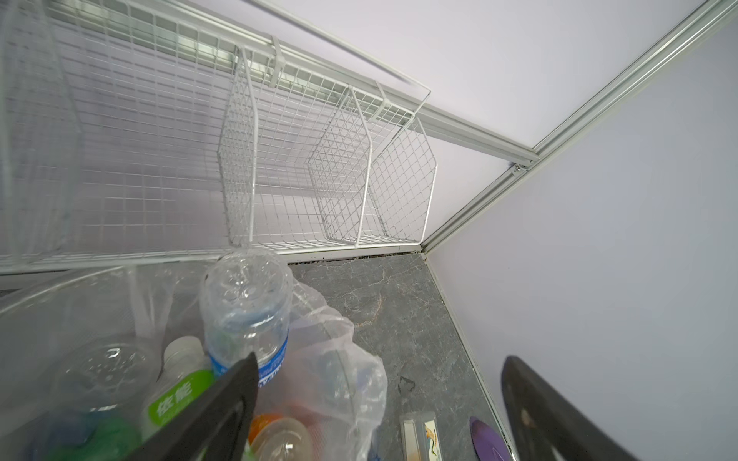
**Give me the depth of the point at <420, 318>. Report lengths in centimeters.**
68.3 cm

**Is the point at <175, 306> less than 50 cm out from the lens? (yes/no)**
yes

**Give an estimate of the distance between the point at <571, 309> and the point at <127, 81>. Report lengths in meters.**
0.781 m

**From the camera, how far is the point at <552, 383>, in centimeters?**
58.5 cm

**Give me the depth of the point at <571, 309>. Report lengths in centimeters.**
56.0 cm

